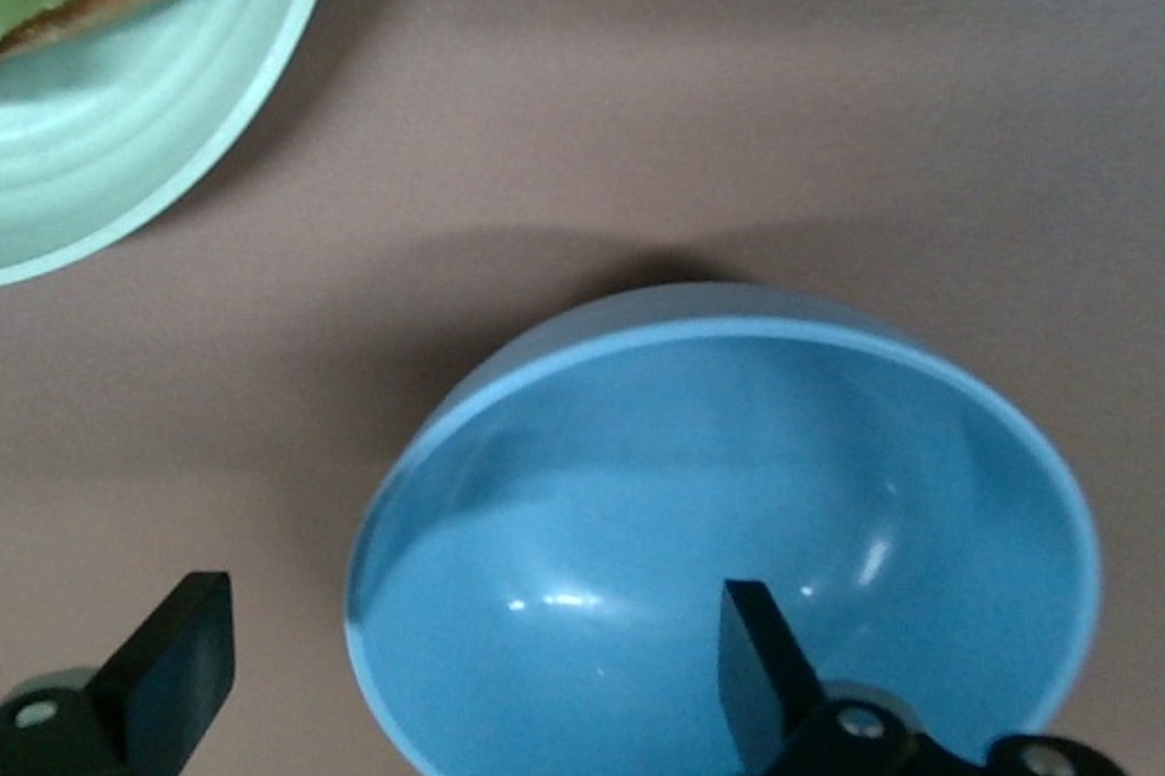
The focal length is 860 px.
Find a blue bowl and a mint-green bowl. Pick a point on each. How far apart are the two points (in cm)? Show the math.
Blue bowl: at (679, 438), depth: about 19.9 cm
Mint-green bowl: at (45, 162), depth: about 17.1 cm
Offset in the image plane: about 14.5 cm
Depth offset = 19.9 - 17.1 = 2.8 cm
Total distance = sqrt(offset in the image plane^2 + depth offset^2) = sqrt(14.5^2 + 2.8^2) = 14.8 cm
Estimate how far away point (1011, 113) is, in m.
0.171
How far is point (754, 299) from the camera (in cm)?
14.4
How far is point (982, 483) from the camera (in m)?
0.169
